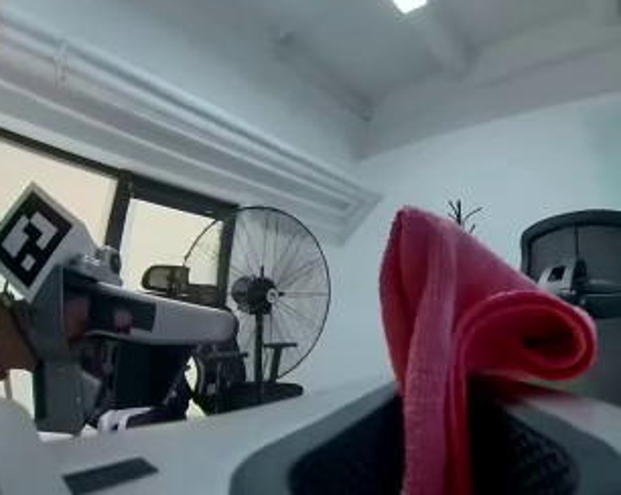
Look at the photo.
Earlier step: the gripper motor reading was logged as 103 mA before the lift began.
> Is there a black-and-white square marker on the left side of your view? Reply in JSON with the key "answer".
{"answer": "yes"}
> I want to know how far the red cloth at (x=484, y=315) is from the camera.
0.08 metres
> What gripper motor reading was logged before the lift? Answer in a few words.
103 mA
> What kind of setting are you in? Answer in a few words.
An indoor room with white walls
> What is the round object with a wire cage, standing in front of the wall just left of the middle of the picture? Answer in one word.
Fan
